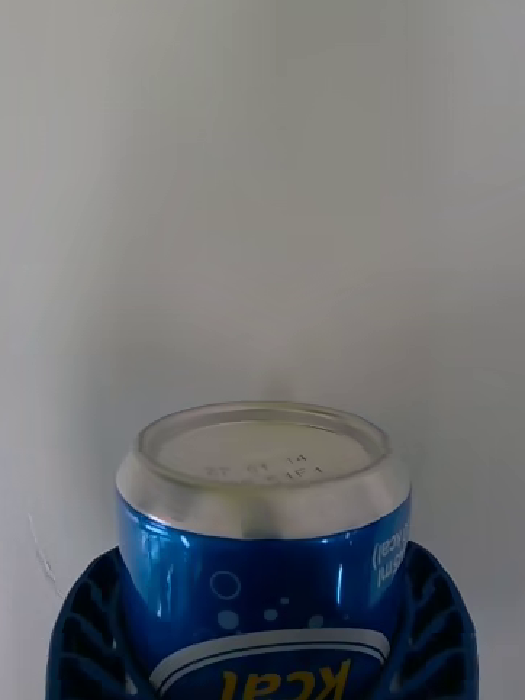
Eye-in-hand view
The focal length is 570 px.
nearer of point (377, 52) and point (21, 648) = point (377, 52)
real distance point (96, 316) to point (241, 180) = 4.8 centimetres
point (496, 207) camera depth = 12.4 centimetres
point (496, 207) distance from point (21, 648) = 16.8 centimetres
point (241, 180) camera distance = 13.1 centimetres
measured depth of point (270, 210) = 13.1 centimetres
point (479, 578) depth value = 13.6 centimetres
